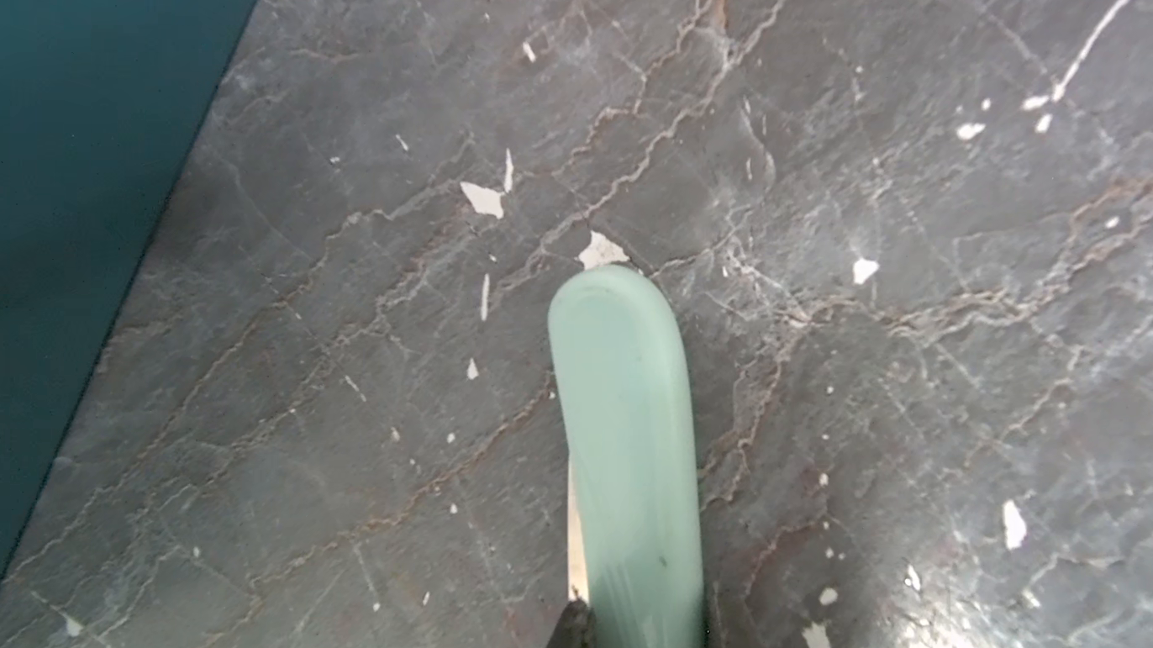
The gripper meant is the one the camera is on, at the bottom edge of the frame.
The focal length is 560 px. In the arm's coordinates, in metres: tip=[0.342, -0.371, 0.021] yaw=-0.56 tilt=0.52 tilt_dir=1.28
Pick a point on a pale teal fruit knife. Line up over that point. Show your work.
Pale teal fruit knife: pixel (636, 465)
Going straight down, the gripper lands at: (654, 639)
Gap right in the picture: about -0.001 m
Gap up in the picture: about 0.029 m
Picture right, in the arm's axes = (cos(yaw), sin(yaw)) = (cos(-0.56), sin(-0.56)) = (0.847, -0.531)
Picture up, in the arm's axes = (-sin(yaw), cos(yaw)) = (0.531, 0.847)
Move = gap right * picture right + gap up * picture up = -0.001 * (0.847, -0.531) + 0.029 * (0.531, 0.847) = (0.015, 0.025) m
Goal = tip + move = (0.342, -0.371) + (0.015, 0.025) = (0.357, -0.346) m
Distance to move = sqrt(0.015^2 + 0.025^2) = 0.029 m
Lined up before moving (within 0.02 m)? 0.029 >= 0.02, so no
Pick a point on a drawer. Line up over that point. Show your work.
Drawer: pixel (23, 99)
Going straight down, the gripper lands at: (654, 639)
Gap right in the picture: about -0.098 m
Gap up in the picture: about 0.084 m
Picture right, in the arm's axes = (cos(yaw), sin(yaw)) = (cos(-0.56), sin(-0.56)) = (0.847, -0.531)
Picture up, in the arm's axes = (-sin(yaw), cos(yaw)) = (0.531, 0.847)
Move = gap right * picture right + gap up * picture up = -0.098 * (0.847, -0.531) + 0.084 * (0.531, 0.847) = (-0.038, 0.123) m
Goal = tip + move = (0.342, -0.371) + (-0.038, 0.123) = (0.304, -0.248) m
Distance to move = sqrt((-0.038)^2 + 0.123^2) = 0.129 m
Lined up before moving (within 0.02 m)? 0.129 >= 0.02, so no
